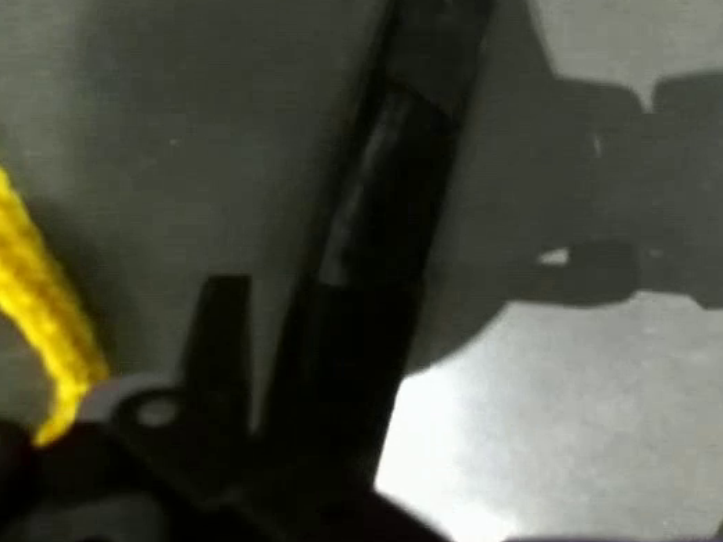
What is the depth value of the surface at (332, 0)? Use a full sentence. -> Looking through the camera, the surface at (332, 0) is about 167 mm away.
What's the distance to the surface at (101, 541) from the camera position? Use a full sentence. -> The surface at (101, 541) sits 113 mm from the camera.
What's the camera depth reading for the surface at (548, 390)? Use a full sentence. -> The image puts the surface at (548, 390) at a depth of 185 mm.
How far does the camera sit from the surface at (362, 455)? Use a full sentence. -> Relative to the camera, the surface at (362, 455) sits at a depth of 179 mm.
which one closer to camera, the surface at (411, 527) or the surface at (554, 395)? Use a full sentence. -> The nearer to the camera, of the surface at (411, 527) and the surface at (554, 395), is the surface at (411, 527).
I'd like the distance from the camera to the surface at (523, 383). Use a full sentence. -> The range from the camera to the surface at (523, 383) is 184 mm.
